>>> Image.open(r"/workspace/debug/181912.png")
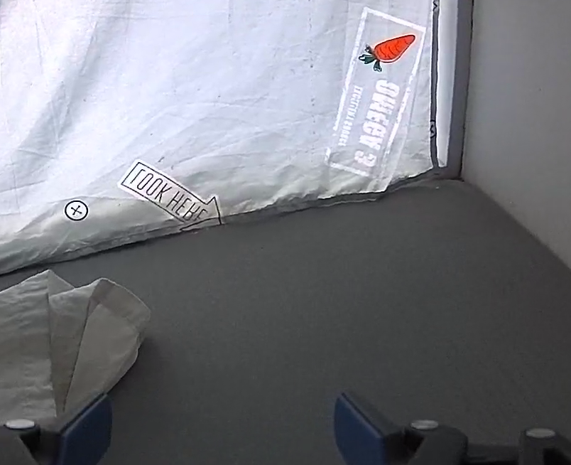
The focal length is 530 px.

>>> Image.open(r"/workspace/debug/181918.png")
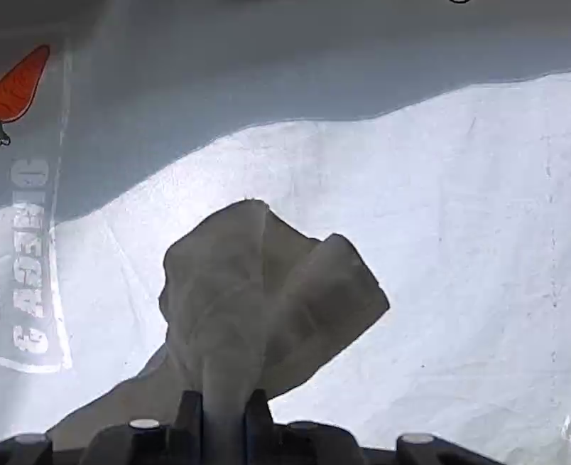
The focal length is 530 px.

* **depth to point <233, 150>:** 31.7 cm
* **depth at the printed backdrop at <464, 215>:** 35.2 cm
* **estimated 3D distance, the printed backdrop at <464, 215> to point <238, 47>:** 18.6 cm
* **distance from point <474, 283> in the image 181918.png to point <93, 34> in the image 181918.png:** 30.6 cm
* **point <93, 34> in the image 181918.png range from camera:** 28.6 cm
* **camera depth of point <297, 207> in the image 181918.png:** 33.3 cm
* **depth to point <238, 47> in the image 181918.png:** 29.9 cm
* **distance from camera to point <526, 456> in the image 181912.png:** 7.9 cm
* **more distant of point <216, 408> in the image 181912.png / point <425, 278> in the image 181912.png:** Point <425, 278> in the image 181912.png
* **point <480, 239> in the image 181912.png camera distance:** 62.1 cm
